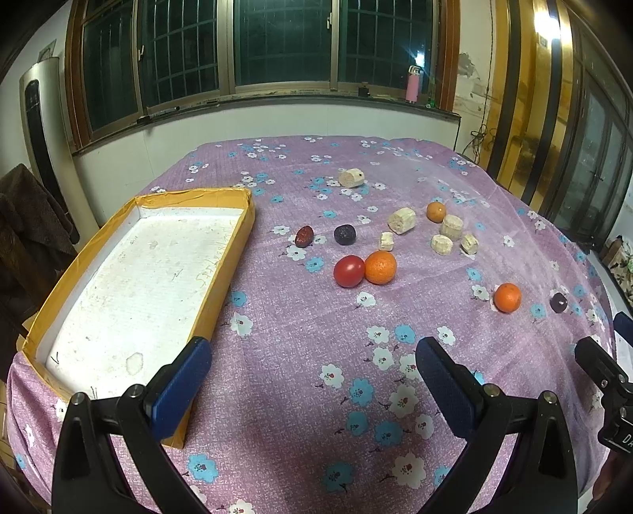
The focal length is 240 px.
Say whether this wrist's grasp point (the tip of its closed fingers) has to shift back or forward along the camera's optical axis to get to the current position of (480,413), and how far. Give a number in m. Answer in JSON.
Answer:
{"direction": "back", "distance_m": 0.078}

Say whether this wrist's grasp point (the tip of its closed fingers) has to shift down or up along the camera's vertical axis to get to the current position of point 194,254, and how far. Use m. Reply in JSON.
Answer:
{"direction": "up", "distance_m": 0.051}

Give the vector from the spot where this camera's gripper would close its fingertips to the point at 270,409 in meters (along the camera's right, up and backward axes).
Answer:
(-0.031, -0.066, -0.019)

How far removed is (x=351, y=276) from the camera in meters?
0.225

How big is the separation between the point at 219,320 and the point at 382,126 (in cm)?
133.3

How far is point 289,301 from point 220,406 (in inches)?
4.43

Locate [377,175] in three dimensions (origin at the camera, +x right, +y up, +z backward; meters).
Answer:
(0.122, 0.177, -0.438)

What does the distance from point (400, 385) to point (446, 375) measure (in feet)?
0.332

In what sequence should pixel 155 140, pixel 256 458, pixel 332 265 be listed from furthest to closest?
1. pixel 155 140
2. pixel 332 265
3. pixel 256 458

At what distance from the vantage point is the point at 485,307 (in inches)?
8.38

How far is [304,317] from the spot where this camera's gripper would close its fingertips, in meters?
0.080

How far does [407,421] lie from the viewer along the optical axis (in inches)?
5.50

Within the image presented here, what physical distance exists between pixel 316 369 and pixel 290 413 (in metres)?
0.040

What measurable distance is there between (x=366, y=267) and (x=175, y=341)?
19.1cm

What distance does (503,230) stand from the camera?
12.16 inches

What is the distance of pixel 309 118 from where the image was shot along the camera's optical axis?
1130 millimetres

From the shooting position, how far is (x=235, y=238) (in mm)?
232

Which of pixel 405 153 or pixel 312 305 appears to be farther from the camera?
pixel 405 153

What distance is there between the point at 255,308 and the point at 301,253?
0.088 metres

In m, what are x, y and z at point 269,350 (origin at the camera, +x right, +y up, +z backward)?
(-0.035, -0.067, -0.186)

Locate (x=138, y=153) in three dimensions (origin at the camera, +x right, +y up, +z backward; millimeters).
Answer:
(-1127, 734, -1143)

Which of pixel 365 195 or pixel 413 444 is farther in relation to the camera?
pixel 365 195

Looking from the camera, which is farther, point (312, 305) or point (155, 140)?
point (155, 140)

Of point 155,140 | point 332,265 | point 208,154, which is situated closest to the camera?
point 332,265

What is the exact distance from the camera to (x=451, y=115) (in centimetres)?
103.2

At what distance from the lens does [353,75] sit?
1093 millimetres

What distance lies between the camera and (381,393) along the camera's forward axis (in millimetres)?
158
